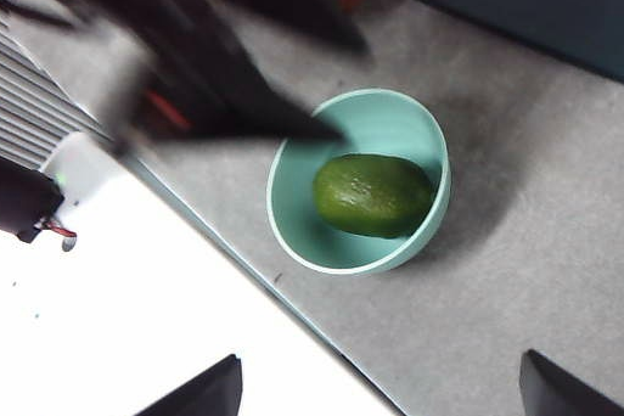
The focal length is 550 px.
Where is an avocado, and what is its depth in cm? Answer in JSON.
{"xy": [374, 195], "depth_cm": 33.0}
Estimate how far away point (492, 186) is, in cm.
35.4
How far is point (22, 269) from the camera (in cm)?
51.0
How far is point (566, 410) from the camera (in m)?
0.10
